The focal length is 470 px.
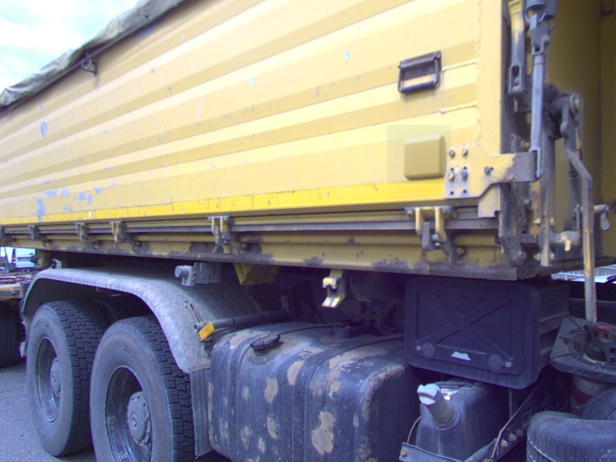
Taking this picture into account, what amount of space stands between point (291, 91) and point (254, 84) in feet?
0.53

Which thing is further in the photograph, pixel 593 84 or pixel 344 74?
pixel 344 74

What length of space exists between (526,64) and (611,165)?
0.36 meters

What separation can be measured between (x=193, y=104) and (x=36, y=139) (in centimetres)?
227

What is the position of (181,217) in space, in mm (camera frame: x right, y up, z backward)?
(-630, 67, -2439)

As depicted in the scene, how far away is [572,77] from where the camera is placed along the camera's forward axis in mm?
1210

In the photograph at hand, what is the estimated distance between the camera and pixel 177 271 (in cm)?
284

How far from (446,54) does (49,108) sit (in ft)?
9.71

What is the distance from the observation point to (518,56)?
103cm

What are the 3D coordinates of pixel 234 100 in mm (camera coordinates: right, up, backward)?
(-243, 426, -1613)

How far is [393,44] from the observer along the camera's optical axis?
129 cm

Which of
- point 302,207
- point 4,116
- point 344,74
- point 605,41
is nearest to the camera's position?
point 605,41

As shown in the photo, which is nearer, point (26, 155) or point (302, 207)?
point (302, 207)

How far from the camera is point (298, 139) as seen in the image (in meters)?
1.84

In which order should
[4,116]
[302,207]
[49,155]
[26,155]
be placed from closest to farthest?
[302,207], [49,155], [26,155], [4,116]

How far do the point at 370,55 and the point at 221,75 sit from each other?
521 mm

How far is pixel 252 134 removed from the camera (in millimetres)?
1929

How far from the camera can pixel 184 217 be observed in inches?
96.3

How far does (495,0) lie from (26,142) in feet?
11.6

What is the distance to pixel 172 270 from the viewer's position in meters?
2.87

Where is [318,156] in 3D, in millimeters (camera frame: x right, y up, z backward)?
(42, 285, -1846)

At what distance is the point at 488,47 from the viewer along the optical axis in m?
1.09

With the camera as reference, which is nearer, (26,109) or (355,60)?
(355,60)
